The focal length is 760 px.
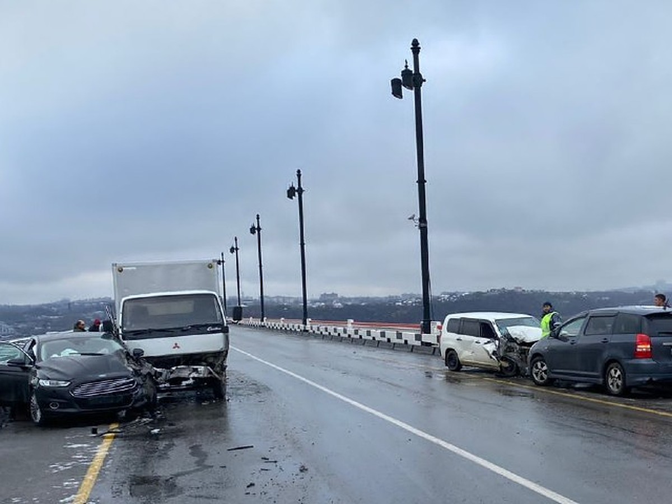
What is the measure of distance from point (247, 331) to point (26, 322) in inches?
1400

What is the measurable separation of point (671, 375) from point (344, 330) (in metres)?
28.0

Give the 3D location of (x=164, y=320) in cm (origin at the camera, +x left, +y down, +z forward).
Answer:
(351, 139, 1554)

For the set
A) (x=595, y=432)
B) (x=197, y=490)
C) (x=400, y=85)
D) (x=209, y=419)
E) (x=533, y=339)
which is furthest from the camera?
(x=400, y=85)

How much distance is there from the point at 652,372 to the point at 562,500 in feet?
25.6

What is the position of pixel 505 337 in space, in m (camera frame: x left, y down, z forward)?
(-4.20, 2.13, 18.75)

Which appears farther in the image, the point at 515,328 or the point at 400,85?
the point at 400,85

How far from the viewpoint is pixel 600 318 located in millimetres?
15180

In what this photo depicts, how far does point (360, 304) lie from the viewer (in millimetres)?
55344

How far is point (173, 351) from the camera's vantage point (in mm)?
14688

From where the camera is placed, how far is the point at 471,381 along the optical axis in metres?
17.9

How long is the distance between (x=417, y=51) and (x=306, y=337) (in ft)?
74.4

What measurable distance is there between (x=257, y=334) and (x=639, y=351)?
136ft

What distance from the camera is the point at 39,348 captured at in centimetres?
1389

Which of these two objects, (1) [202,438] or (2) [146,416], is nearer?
(1) [202,438]

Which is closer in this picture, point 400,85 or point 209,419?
point 209,419

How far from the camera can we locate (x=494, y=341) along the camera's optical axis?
751 inches

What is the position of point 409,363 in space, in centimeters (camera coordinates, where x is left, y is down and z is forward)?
(-231, 349, 2377)

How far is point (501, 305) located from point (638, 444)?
1715 cm

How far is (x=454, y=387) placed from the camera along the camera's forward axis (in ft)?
54.3

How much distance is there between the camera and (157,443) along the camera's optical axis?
10484 mm

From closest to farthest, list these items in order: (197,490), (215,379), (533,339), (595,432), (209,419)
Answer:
(197,490)
(595,432)
(209,419)
(215,379)
(533,339)

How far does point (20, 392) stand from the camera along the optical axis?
13.7 m
